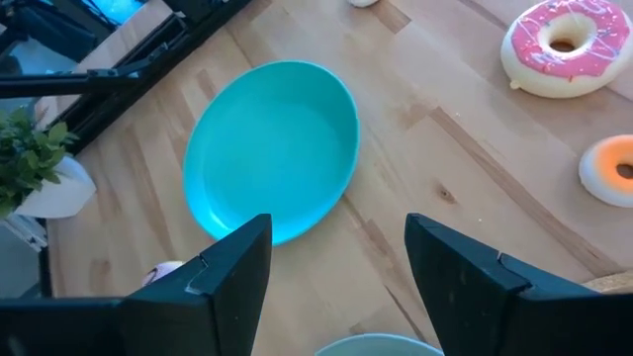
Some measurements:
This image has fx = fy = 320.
Which is nearer to bumping into the bottom border of the picture: the pink-iced donut @ (552, 70) or the tiny orange donut @ (607, 156)?
A. the pink-iced donut B. the tiny orange donut
B
When the tiny orange donut @ (607, 156) is dragged toward the photo's centre, which side of it leads, left or right?
A. left B. right
A
If this photo were flipped left-to-right, on which side would the tiny orange donut @ (607, 156) appear, left or right?
A. left B. right
A
